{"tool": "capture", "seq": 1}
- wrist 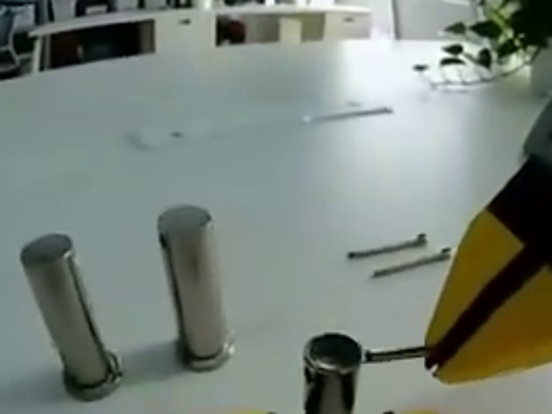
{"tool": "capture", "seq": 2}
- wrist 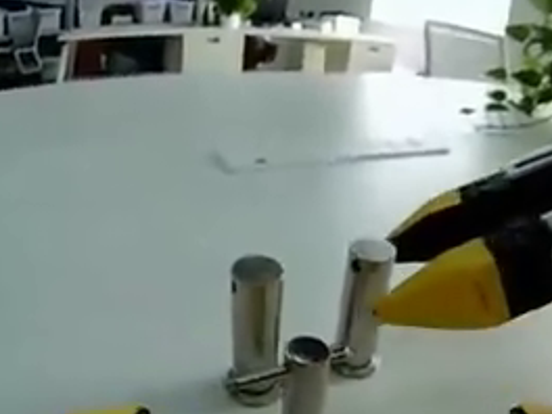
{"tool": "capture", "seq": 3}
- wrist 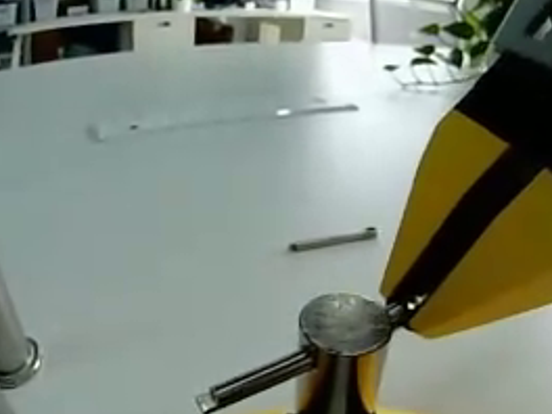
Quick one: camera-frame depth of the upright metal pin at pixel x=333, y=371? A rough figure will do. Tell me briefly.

Roughly 3 inches from the viewpoint.

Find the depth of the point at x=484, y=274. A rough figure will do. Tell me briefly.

The point at x=484, y=274 sits about 3 inches away.

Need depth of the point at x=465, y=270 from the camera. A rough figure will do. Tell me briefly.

I'd say 3 inches.

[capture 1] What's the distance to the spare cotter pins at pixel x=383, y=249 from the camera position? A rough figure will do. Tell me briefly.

That's 10 inches.

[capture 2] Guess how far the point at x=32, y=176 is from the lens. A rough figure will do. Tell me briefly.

I'd say 16 inches.

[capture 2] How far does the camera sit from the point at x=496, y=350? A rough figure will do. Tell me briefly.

The point at x=496, y=350 sits about 8 inches away.

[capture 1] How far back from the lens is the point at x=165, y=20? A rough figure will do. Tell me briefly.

99 inches.

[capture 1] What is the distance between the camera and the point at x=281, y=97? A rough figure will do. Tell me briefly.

About 22 inches from the camera.

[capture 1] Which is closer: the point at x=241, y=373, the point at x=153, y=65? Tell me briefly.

It's the point at x=241, y=373.

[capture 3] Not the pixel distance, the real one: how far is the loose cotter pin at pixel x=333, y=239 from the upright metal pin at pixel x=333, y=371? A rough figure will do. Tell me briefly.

Looks like 6 inches.

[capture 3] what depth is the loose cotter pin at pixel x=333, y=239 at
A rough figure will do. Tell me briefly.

Depth: 9 inches.

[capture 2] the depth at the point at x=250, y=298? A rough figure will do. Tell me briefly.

About 6 inches.

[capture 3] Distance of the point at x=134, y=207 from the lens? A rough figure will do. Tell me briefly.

Approximately 10 inches.

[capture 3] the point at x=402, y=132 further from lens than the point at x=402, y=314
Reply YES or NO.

YES

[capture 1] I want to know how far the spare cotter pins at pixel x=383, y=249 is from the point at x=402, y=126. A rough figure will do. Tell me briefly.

About 10 inches, straight-line.

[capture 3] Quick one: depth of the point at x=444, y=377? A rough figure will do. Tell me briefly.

I'd say 6 inches.

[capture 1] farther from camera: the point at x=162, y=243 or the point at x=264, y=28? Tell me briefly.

The point at x=264, y=28, I'd say.

